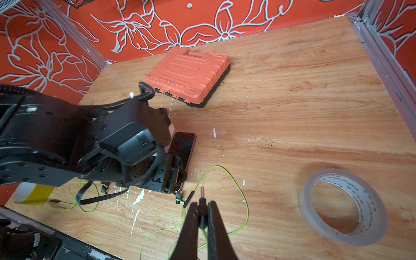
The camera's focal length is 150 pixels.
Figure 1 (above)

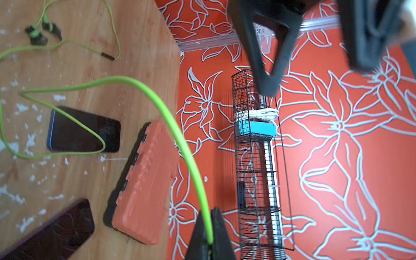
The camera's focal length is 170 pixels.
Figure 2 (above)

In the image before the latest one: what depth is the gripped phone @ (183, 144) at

Somewhere near 40.4 cm.

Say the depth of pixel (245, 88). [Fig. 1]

I'd estimate 44.2 cm.

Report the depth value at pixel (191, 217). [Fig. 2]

Approximately 68.8 cm.

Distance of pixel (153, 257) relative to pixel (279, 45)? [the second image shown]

Somewhere around 63.2 cm.

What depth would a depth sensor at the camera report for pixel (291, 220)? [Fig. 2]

It's 60.8 cm away.

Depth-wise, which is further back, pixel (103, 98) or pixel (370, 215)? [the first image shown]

Pixel (103, 98) is more distant.

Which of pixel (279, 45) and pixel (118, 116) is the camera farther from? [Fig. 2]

Pixel (118, 116) is farther.

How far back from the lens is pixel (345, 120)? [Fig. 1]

That's 31.2 cm.

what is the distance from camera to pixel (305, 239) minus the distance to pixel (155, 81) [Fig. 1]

Close to -26.3 cm.

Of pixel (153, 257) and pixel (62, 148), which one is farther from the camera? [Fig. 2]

The more distant is pixel (153, 257).

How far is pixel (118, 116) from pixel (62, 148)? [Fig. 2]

The distance is about 14.7 cm.

